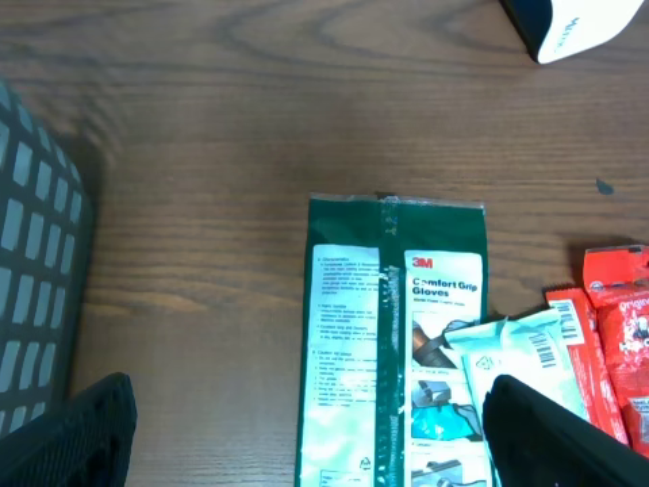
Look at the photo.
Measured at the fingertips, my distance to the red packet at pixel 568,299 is 299 millimetres.
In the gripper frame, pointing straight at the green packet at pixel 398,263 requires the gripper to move down.
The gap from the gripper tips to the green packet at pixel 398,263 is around 249 millimetres.
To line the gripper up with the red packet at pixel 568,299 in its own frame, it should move 194 millimetres to the right and 107 millimetres down.
